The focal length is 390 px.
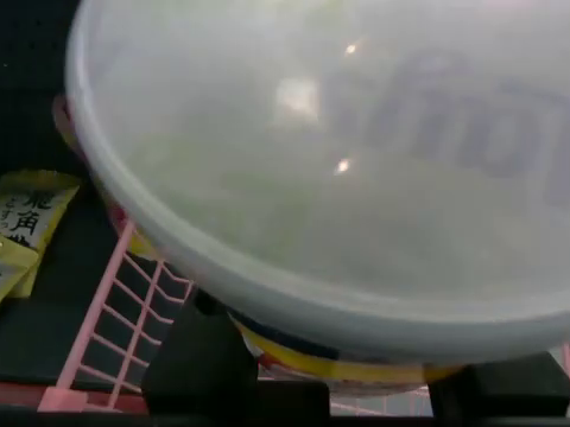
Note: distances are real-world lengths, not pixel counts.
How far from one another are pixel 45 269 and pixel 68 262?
3.0 centimetres

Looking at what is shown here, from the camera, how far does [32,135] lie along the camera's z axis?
1.781ft

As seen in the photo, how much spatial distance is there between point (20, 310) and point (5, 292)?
2.9 centimetres

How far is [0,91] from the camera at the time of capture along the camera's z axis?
48.4cm

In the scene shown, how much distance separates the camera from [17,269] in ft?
1.686

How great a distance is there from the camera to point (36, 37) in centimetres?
41.8

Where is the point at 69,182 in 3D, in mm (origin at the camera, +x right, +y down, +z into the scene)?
(-318, -46, 593)

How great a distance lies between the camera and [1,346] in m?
0.487

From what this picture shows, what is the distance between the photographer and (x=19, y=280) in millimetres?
515

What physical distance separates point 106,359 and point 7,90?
0.341m

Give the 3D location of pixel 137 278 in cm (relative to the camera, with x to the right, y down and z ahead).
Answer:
(-19.1, 8.5, 51.6)

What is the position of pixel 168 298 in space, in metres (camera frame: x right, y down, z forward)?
(-0.145, 0.107, 0.496)

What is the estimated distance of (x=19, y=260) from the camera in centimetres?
52.2

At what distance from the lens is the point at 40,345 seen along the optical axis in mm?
483

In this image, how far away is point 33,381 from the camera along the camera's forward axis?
463mm

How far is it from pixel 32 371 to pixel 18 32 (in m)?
0.377
